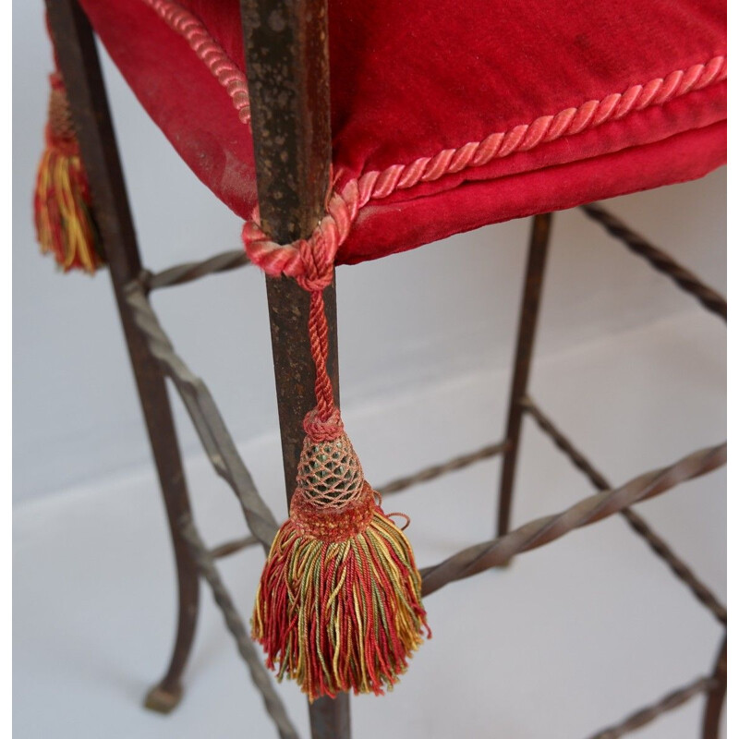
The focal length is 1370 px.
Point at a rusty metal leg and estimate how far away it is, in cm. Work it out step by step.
Position in the image: (522, 360)
Opposite edges: (500, 535), (544, 213)
Apparent size = √((544 - 500)² + (535 - 213)²) = 325 px
Physical size ≈ 23.0 cm
Distance = focal length · physical size / apparent size = 1370 · 23.0 / 325 = 97.0 cm
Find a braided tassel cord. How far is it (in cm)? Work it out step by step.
Position in the image: (337, 567)
Opposite edges: (318, 290), (345, 689)
Apparent size = √((345 - 318)² + (689 - 290)²) = 400 px
Physical size ≈ 15.9 cm
Distance = focal length · physical size / apparent size = 1370 · 15.9 / 400 = 54.5 cm
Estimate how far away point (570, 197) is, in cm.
55.0
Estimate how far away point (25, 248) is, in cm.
93.9
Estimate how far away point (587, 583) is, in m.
1.04
